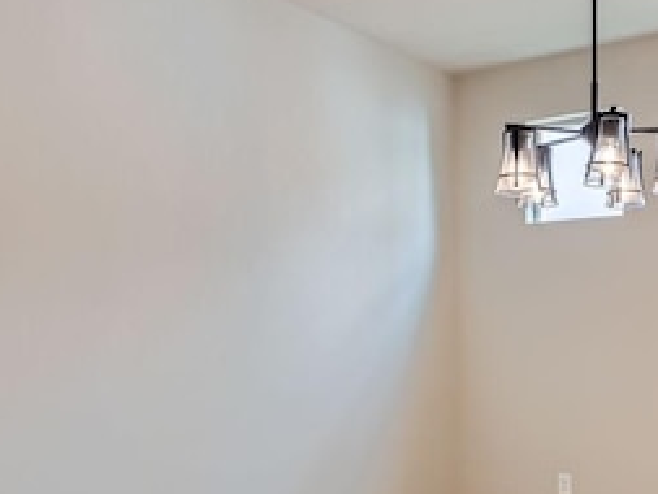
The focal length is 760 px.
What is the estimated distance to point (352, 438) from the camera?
380cm

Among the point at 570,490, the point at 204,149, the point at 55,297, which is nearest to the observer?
the point at 55,297

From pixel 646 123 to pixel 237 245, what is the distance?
7.05 feet

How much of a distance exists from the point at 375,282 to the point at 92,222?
1.55 m

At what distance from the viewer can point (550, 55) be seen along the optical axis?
164 inches

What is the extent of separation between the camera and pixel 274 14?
11.8 ft

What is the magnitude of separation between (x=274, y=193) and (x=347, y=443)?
127 cm

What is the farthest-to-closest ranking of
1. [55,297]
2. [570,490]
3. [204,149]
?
[570,490]
[204,149]
[55,297]

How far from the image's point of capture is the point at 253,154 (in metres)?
3.46

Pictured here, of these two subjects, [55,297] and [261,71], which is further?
[261,71]

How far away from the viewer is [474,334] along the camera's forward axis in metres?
4.41

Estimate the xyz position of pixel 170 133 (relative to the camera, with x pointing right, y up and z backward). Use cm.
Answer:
(-58, 42, -316)

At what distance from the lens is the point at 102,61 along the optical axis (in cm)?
299

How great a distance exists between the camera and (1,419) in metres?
2.61

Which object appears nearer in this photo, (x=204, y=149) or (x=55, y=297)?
(x=55, y=297)

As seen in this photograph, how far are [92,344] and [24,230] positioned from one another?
1.45 ft

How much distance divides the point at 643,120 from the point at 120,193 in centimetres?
252

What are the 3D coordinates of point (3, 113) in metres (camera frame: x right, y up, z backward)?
(-1.00, 0.41, -2.72)

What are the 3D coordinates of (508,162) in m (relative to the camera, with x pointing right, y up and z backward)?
(0.56, 0.26, -2.32)

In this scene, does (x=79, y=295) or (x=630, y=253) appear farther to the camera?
(x=630, y=253)

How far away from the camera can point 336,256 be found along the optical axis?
380cm

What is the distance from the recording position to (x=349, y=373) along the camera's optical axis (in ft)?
12.5

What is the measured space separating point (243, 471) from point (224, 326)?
626 mm
